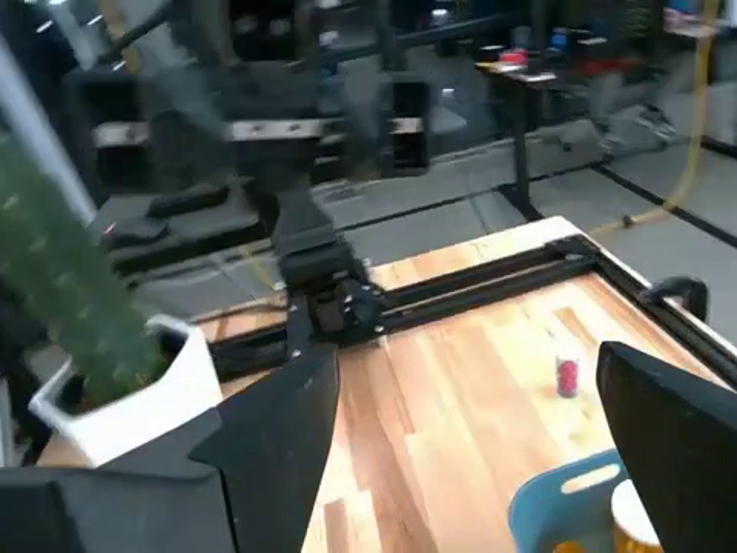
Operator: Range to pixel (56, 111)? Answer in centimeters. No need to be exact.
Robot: 324cm
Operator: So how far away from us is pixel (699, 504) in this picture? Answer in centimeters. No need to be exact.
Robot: 7cm
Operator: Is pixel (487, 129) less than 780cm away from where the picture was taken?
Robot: yep
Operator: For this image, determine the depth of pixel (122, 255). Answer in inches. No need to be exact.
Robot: 35in
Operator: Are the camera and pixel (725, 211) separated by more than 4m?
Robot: nope
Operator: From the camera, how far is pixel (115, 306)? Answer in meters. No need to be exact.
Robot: 0.46m
